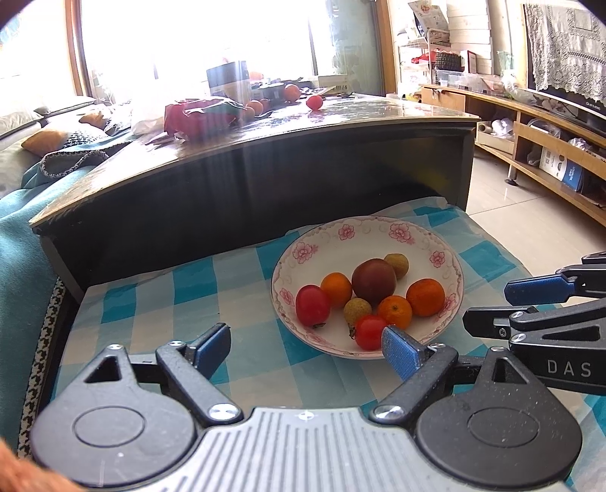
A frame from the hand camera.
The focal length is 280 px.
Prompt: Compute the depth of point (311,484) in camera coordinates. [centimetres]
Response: Around 3.8cm.

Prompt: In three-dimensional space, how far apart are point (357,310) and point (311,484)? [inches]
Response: About 7.5in.

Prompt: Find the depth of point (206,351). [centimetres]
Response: Close to 10.4cm.

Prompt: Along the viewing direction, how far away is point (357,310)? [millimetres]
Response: 224mm from the camera.

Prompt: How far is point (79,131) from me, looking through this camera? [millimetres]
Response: Depth: 815mm.

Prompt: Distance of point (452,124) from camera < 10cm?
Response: No

